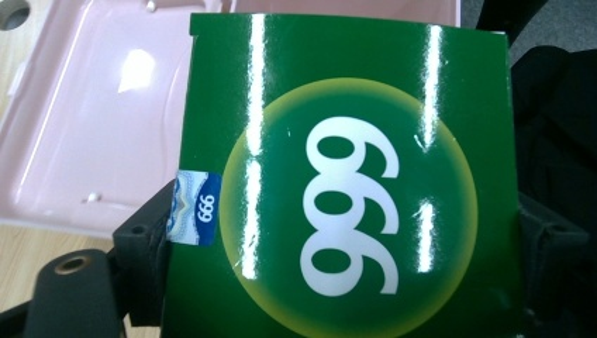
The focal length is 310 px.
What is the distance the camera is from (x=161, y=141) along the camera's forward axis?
233 mm

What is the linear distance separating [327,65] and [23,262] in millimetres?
381

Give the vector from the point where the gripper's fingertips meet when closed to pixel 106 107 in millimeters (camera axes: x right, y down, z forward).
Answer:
(-164, -57, 131)

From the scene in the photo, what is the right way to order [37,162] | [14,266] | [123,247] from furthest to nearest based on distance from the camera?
[14,266], [37,162], [123,247]

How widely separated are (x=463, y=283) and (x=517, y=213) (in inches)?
0.82

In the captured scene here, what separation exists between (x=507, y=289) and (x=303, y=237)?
0.048 metres

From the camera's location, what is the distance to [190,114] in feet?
0.239

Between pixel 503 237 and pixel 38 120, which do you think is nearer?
pixel 503 237

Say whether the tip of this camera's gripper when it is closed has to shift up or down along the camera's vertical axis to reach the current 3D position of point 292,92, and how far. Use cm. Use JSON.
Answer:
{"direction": "up", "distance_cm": 2.6}

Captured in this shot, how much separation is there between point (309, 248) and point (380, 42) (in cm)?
5.2

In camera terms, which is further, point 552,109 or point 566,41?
point 566,41

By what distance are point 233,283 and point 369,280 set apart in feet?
0.100

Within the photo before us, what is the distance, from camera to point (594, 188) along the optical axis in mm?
310

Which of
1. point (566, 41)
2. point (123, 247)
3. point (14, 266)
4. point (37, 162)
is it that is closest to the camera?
point (123, 247)

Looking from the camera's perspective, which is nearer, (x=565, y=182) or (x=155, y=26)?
(x=155, y=26)

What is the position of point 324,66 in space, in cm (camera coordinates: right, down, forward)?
(0.6, -2.5, 7.4)

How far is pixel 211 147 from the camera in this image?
2.82 inches

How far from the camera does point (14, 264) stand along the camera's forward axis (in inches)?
11.88

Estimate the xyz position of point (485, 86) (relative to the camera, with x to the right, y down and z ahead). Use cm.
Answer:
(4.5, -2.0, 7.4)

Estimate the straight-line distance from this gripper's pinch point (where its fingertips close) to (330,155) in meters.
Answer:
0.043

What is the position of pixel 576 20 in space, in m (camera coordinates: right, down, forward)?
(0.953, -0.511, 1.044)

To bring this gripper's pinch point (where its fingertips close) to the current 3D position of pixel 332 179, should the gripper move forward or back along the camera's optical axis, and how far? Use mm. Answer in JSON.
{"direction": "back", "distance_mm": 43}

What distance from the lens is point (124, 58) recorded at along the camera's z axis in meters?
0.255

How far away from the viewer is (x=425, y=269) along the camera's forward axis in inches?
2.69

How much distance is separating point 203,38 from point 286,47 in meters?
0.021

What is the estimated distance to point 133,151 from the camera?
9.11 inches

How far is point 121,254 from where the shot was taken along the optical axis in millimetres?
65
